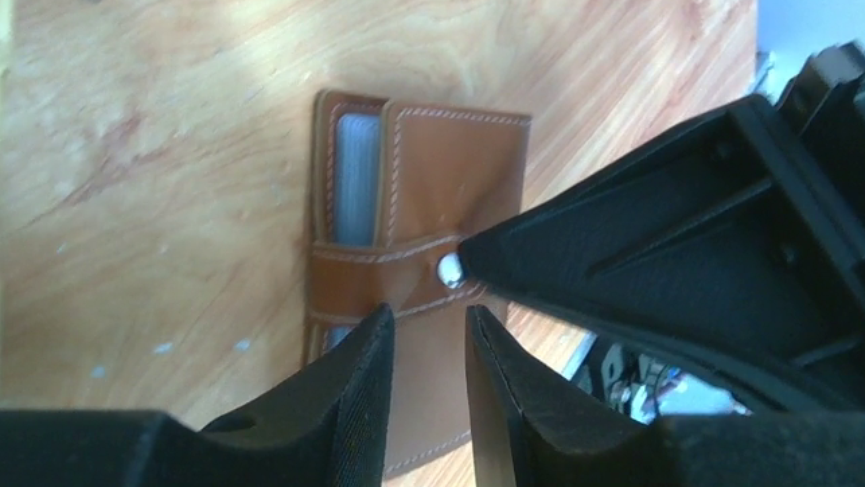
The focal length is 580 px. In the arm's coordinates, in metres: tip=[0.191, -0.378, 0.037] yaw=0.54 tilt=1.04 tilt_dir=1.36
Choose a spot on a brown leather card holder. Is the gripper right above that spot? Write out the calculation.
Brown leather card holder: at (451, 151)
Spot straight below the gripper: (397, 305)
Gap right in the picture ≈ 0.022 m
Gap up in the picture ≈ 0.040 m
Picture right, in the arm's axes = (cos(yaw), sin(yaw)) = (cos(0.54), sin(0.54)) = (0.858, 0.514)
Picture up, in the arm's axes = (-sin(yaw), cos(yaw)) = (-0.514, 0.858)
Move = gap right × picture right + gap up × picture up = 0.022 × (0.858, 0.514) + 0.040 × (-0.514, 0.858) = (-0.002, 0.046) m
Goal = tip + move = (0.191, -0.378) + (-0.002, 0.046) = (0.189, -0.332) m
Length of the move = √((-0.002)² + 0.046²) = 0.046 m
Lined up (within 0.02 m)? 0.046 ≥ 0.02, so no
